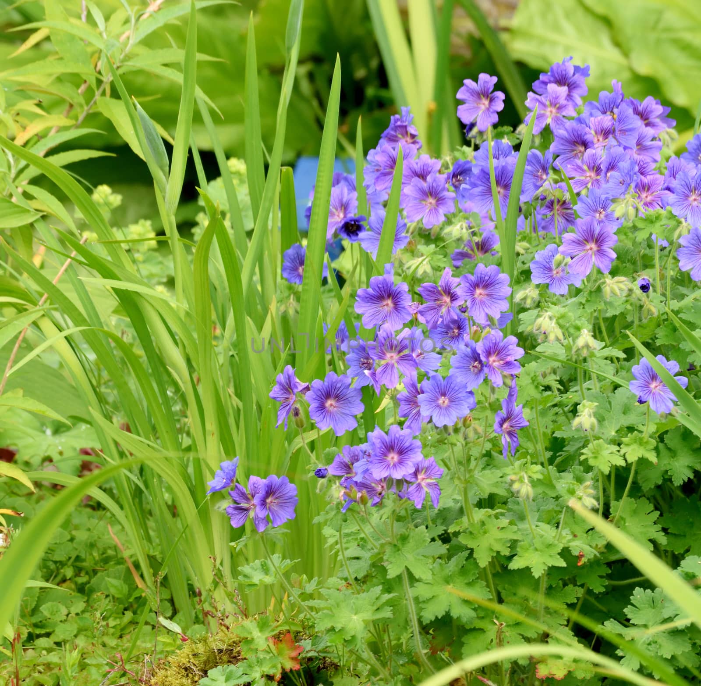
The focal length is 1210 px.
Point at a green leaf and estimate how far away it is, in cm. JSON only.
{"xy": [412, 553], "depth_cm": 76.4}
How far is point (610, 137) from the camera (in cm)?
95.4
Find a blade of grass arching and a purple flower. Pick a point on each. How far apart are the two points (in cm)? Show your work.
Blade of grass arching: at (319, 223), depth ≈ 92.8 cm
Purple flower: at (510, 421), depth ≈ 78.1 cm
Offset in the image plane ≈ 19.0 cm
Depth offset = 92.8 − 78.1 = 14.7 cm
Straight-line distance = √(offset in the image plane² + depth offset²) = √(19.0² + 14.7²) = 24.0 cm
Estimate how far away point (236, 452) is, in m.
0.941
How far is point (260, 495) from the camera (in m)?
0.795
